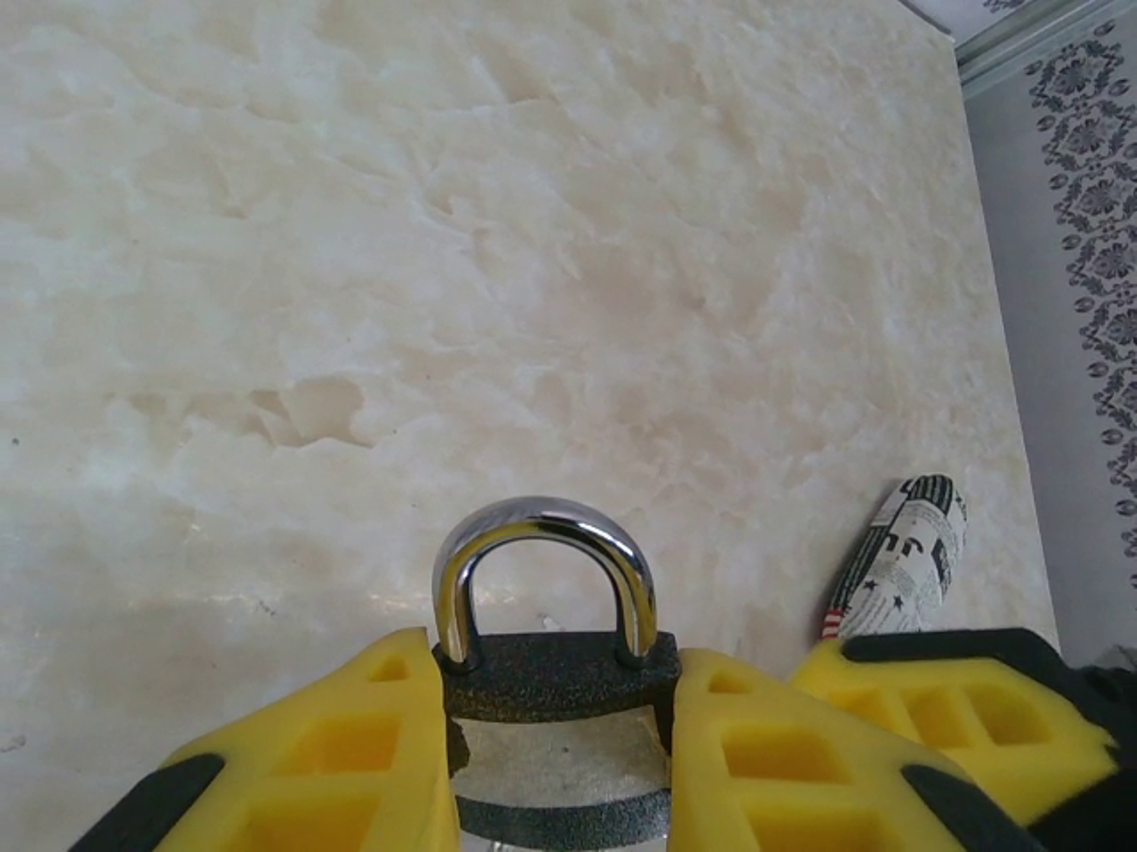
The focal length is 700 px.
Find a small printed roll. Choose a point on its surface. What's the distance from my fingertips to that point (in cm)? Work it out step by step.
Where the fingertips would meet: pixel (562, 686), depth ≈ 9.4 cm
Small printed roll: pixel (894, 584), depth ≈ 37.6 cm
Ahead = object depth − fingertip depth = 37.6 − 9.4 = 28.2 cm
Right of the fingertips ≈ 18.2 cm
Down from the fingertips ≈ 4.9 cm
Straight-line distance = √(ahead² + right² + down²) = √(28.2² + 18.2² + 4.9²) = 33.9 cm
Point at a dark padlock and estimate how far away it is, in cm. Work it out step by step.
Position in the image: (558, 717)
Edges: (443, 673), (679, 673)
Span in pixels = 679 − 443 = 236 px
True span ≈ 2.9 cm
Distance from the camera = focal length × true span ÷ span in pixels = 700 × 2.9 ÷ 236 = 8.6 cm
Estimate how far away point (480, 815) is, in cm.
8.9
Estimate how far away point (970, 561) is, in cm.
49.8
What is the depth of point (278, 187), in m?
0.26
